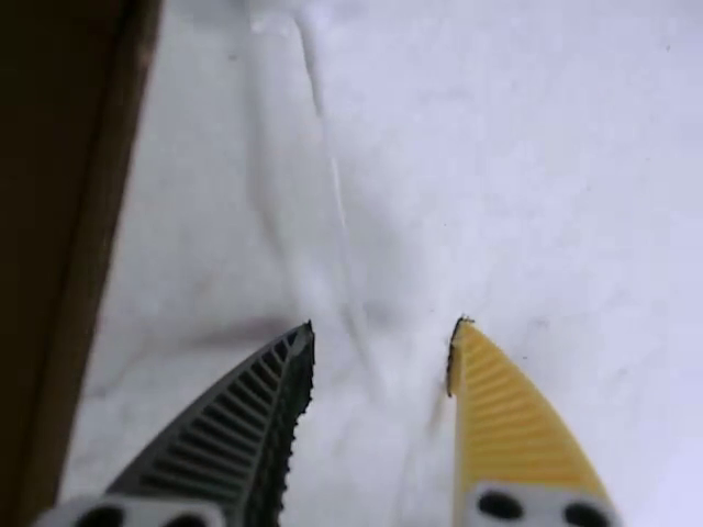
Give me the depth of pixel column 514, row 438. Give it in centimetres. about 9.2 cm
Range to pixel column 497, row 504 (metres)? about 0.078 m
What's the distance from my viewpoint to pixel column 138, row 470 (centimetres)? about 8.4 cm
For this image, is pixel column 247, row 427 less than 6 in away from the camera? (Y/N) Y
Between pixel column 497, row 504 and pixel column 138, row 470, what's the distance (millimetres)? about 59 mm
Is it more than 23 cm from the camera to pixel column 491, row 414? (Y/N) N
